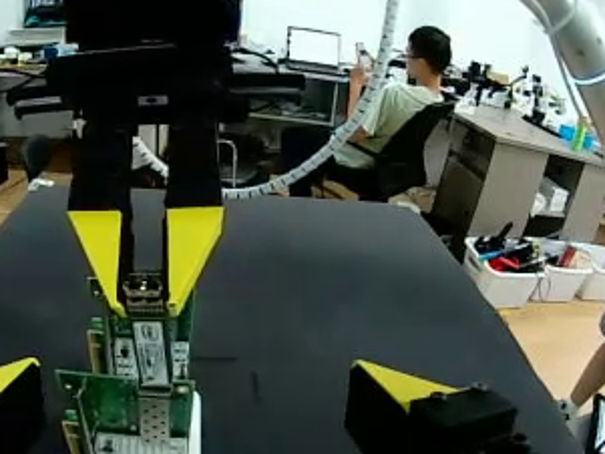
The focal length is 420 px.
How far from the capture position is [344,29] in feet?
9.420

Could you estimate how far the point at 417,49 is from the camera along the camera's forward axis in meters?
1.671

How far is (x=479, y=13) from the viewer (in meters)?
2.836

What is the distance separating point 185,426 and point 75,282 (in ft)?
1.042

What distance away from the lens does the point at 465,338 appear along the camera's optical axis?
18.73 inches

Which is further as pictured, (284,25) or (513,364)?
(284,25)

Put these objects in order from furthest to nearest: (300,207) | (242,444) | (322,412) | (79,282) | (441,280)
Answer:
(300,207)
(441,280)
(79,282)
(322,412)
(242,444)

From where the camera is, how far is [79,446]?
18.4 centimetres

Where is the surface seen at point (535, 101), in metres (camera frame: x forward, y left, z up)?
(2.633, -1.739, 0.846)

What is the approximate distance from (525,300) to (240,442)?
1993 millimetres

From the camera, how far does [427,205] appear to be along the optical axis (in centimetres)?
270.8

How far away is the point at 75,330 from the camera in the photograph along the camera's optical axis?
0.367 meters

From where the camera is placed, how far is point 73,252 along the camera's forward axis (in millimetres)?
479

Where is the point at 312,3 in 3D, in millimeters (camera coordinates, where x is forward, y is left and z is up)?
(2777, -150, 1605)

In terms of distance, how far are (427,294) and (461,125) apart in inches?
68.39

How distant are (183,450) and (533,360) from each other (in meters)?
1.835

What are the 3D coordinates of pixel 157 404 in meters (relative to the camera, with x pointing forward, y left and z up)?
(0.173, 0.062, -0.082)

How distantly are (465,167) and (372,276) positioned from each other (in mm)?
1670

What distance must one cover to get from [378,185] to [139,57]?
1790mm

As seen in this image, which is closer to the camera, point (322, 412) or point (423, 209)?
point (322, 412)

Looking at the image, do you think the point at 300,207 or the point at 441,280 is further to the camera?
the point at 300,207

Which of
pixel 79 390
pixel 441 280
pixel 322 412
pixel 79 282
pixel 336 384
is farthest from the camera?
pixel 441 280

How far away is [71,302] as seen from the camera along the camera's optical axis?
400 mm
